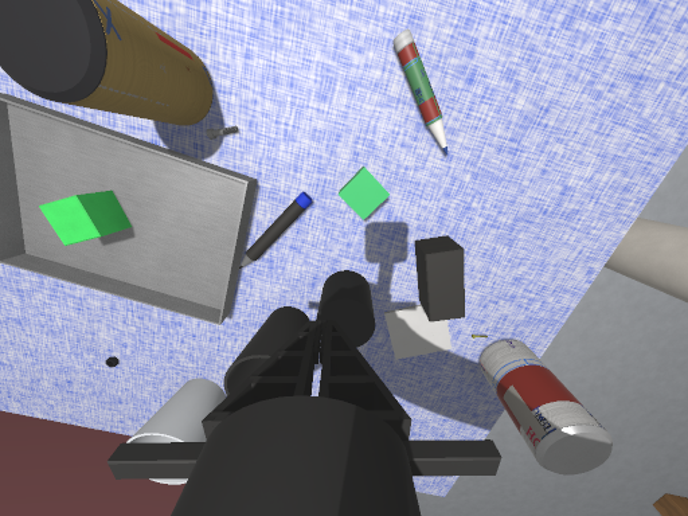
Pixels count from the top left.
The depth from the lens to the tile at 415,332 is 33.2 centimeters.
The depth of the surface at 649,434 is 164.6 centimeters.
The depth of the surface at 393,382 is 36.8 centimeters.
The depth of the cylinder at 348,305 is 24.7 centimeters.
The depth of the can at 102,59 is 13.7 centimeters.
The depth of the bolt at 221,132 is 25.0 centimeters.
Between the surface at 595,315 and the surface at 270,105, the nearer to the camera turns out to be the surface at 270,105.
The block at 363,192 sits 24.1 centimeters from the camera.
